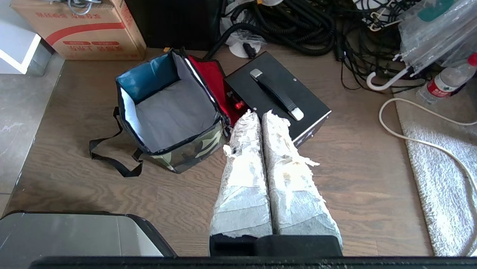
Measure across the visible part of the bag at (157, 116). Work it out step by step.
True size ≈ 33.2 cm
Edge pixels: (134, 67), (184, 170)
Size in pixels = √((184 - 134)² + (170 - 67)²) = 114 px
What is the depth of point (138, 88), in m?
0.759
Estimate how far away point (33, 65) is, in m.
0.837
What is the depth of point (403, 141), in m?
0.749
